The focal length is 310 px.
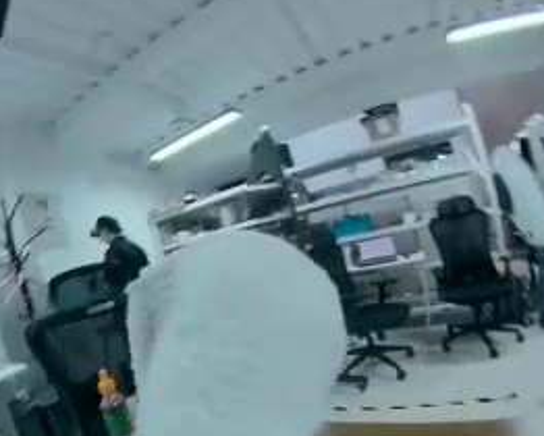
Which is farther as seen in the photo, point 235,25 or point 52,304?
point 235,25

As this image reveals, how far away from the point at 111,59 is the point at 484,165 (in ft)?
10.671

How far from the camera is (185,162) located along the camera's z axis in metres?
4.453

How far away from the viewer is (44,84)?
2.227 m

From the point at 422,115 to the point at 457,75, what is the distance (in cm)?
97.7

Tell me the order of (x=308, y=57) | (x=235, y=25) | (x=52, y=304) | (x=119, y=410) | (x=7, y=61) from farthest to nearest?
(x=308, y=57), (x=235, y=25), (x=7, y=61), (x=52, y=304), (x=119, y=410)

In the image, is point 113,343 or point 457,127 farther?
point 457,127

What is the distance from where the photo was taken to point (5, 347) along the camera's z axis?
1442mm

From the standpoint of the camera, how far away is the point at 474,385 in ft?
5.690

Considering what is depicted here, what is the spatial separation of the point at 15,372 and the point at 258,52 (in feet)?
10.642

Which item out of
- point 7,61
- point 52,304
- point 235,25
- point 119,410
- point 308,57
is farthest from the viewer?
point 308,57

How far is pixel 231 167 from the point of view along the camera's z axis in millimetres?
4612

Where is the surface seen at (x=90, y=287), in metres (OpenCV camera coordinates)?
(-0.580, 0.209, 0.878)

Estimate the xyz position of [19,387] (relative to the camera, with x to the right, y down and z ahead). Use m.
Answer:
(-1.629, 1.058, 1.418)

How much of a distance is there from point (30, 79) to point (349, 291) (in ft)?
10.328

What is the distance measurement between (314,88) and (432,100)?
6.259 feet

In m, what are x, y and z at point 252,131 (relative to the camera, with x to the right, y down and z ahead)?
(-0.242, -1.150, 4.251)

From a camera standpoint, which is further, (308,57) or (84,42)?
(308,57)

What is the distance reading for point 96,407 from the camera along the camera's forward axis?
0.875 meters

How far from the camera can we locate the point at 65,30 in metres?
1.833

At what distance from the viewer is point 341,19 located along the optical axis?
278.9 cm

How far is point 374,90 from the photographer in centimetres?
375.0

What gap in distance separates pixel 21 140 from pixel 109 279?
2687 millimetres
